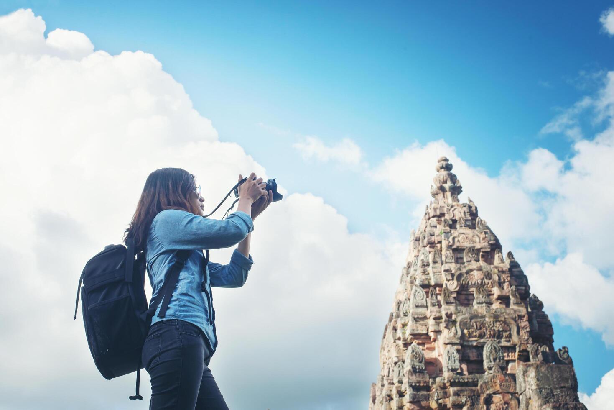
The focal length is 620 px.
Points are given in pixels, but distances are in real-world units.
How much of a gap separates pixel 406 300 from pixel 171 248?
18.4 meters

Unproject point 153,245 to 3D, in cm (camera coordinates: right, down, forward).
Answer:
(-83, 22, 335)

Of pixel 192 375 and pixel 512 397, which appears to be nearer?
pixel 192 375

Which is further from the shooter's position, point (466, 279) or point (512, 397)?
point (466, 279)

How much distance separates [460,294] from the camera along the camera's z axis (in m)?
19.2

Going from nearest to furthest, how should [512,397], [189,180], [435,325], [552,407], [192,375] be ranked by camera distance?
[192,375] → [189,180] → [552,407] → [512,397] → [435,325]

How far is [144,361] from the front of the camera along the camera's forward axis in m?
3.04

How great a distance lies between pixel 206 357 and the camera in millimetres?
3221

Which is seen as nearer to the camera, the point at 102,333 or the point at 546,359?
the point at 102,333

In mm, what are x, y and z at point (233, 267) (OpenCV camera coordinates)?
(-454, 386, 3805)

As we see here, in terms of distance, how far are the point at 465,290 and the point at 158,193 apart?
1695 centimetres

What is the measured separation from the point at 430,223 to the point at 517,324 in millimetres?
5135

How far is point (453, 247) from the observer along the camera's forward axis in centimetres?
2056

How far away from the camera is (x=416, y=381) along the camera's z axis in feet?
51.6

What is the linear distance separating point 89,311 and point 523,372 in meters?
12.9

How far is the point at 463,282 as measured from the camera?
19219 millimetres

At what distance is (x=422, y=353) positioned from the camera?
641 inches

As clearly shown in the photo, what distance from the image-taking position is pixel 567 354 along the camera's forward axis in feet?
54.8

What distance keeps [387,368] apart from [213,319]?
16.0 metres

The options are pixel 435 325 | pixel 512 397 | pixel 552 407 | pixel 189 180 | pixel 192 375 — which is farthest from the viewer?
pixel 435 325

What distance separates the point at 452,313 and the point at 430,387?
293cm

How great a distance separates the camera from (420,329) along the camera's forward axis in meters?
18.6

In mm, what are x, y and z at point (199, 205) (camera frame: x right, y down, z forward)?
(-644, 1, 3680)
